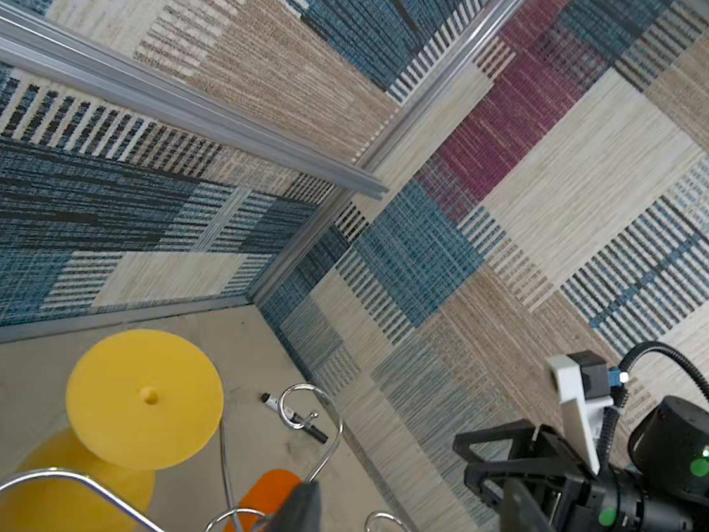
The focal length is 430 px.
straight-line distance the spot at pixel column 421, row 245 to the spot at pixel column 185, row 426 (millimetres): 643
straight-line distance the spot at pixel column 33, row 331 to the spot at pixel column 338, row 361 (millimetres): 510
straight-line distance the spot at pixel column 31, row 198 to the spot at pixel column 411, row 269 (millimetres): 576
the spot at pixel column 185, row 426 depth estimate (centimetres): 25
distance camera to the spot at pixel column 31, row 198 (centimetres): 51
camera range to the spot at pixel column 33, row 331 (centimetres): 62
